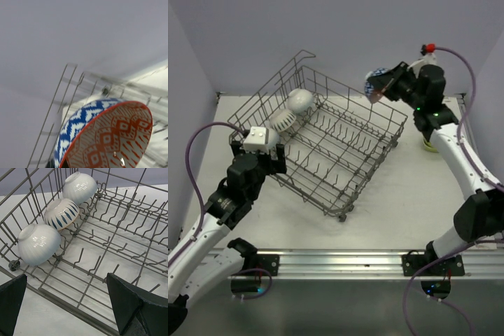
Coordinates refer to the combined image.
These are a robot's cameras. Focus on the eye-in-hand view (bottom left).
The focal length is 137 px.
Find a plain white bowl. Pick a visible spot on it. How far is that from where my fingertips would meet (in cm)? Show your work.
Where the fingertips would meet: at (66, 275), depth ≈ 14.8 cm
Plain white bowl: at (80, 187), depth ≈ 39.6 cm
Ahead = object depth − fingertip depth = 39.6 − 14.8 = 24.8 cm
Right of the fingertips ≈ 2.5 cm
Down from the fingertips ≈ -21.6 cm
Straight-line distance = √(ahead² + right² + down²) = √(24.8² + 2.5² + (-21.6)²) = 33.0 cm
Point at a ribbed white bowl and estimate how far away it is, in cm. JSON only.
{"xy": [37, 244], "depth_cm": 30.3}
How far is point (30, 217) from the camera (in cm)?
47.7
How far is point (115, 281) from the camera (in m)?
0.119
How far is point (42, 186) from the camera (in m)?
0.528
